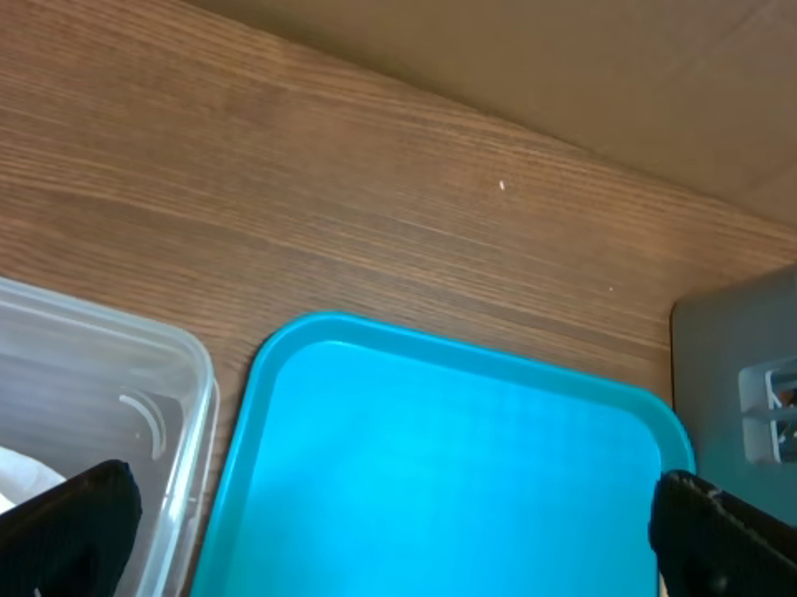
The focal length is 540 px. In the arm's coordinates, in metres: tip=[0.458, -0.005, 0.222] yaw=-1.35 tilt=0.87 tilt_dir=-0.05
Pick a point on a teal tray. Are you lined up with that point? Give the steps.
Teal tray: pixel (445, 465)
Going straight down, the gripper lands at: (267, 500)
Offset right in the picture ≈ 0.105 m
Offset up in the picture ≈ 0.021 m
Picture right, in the arm's axes = (cos(yaw), sin(yaw)) = (cos(-1.35), sin(-1.35)) = (0.219, -0.976)
Picture up, in the arm's axes = (-sin(yaw), cos(yaw)) = (0.976, 0.219)
Move = offset right * picture right + offset up * picture up = 0.105 * (0.219, -0.976) + 0.021 * (0.976, 0.219) = (0.043, -0.098) m
Target = tip + move = (0.458, -0.005) + (0.043, -0.098) = (0.501, -0.103) m
Distance to move = sqrt(0.043^2 + (-0.098)^2) = 0.107 m
Lined up (within 0.02 m)? 0.107 >= 0.02, so no
